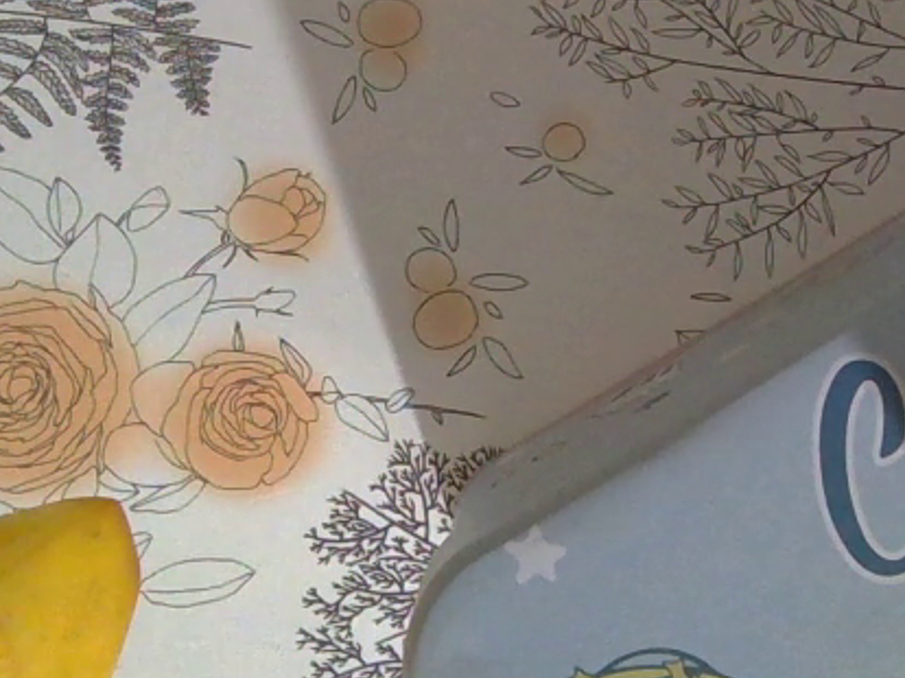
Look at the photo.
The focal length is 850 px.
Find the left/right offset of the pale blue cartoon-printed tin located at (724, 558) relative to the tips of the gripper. 1.8 centimetres right, roughly.
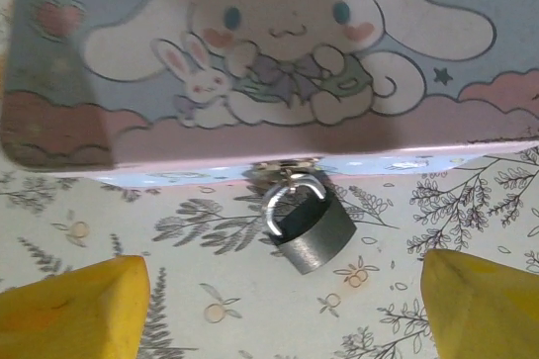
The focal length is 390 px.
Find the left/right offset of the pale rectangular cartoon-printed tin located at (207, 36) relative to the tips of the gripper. 2.4 centimetres left, roughly.
